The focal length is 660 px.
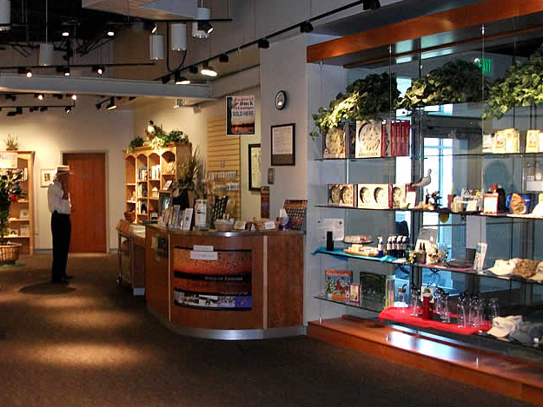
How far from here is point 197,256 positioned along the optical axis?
7070 mm

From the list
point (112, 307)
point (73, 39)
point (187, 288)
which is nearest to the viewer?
point (187, 288)

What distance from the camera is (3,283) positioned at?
35.1ft

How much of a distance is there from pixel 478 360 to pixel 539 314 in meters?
0.64

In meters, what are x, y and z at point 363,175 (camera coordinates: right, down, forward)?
(0.98, -0.30, 7.08)

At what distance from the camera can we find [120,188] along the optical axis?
15383 mm

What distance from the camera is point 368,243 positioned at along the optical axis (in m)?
7.01

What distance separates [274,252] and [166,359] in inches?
66.0

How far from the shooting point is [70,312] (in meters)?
8.33

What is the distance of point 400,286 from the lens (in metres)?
6.76

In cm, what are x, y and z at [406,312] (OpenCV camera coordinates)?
(130, 106, 646)

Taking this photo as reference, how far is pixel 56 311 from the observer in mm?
8382

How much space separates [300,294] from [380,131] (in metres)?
1.99

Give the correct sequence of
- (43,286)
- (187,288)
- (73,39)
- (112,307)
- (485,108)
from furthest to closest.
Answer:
(73,39), (43,286), (112,307), (187,288), (485,108)

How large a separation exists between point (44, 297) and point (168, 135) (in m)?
4.11

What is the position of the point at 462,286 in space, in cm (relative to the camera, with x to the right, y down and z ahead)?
(176, 77, 618)

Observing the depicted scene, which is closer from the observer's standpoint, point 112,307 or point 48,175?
point 112,307

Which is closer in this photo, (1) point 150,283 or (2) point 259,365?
(2) point 259,365

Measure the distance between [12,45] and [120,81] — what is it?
3382mm

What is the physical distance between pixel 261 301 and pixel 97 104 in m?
8.58

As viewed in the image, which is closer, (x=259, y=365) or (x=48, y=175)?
(x=259, y=365)

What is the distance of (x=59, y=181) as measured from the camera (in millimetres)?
10471

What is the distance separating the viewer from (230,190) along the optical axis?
34.5ft
